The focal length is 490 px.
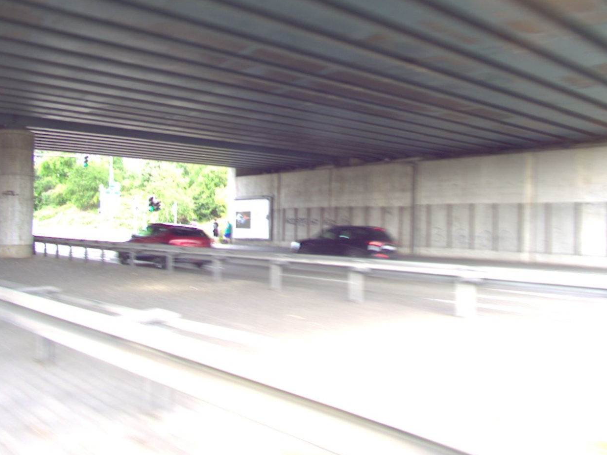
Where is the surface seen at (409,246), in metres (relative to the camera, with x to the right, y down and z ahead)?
(3.96, 0.67, 18.42)

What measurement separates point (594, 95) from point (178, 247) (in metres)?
11.7

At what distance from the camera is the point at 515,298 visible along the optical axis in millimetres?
11298

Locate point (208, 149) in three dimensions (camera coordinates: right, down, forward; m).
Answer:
(-4.82, -3.87, 24.63)

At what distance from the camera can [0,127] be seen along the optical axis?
17762 mm

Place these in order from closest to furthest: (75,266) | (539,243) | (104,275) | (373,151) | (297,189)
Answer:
(104,275) → (75,266) → (539,243) → (373,151) → (297,189)

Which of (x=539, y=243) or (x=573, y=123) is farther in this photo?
(x=539, y=243)

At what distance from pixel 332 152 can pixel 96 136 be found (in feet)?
37.2

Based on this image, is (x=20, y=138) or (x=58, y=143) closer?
(x=20, y=138)

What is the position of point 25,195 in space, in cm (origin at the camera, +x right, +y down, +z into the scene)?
(-1047, -118, 1809)

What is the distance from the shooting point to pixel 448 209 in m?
22.8

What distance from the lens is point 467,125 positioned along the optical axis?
725 inches

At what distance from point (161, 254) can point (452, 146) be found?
14.1m

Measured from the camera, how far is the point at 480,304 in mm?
10063

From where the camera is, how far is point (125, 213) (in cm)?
7748

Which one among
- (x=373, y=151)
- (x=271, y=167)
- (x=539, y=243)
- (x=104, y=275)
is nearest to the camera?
(x=104, y=275)

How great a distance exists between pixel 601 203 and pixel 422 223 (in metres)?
7.47

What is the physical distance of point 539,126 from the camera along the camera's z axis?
17.4 meters

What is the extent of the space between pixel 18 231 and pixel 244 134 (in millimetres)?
9370

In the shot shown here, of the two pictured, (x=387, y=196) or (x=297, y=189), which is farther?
(x=297, y=189)

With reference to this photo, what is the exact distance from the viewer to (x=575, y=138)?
19.4m

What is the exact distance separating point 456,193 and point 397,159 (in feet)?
13.6

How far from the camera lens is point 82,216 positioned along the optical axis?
74946mm
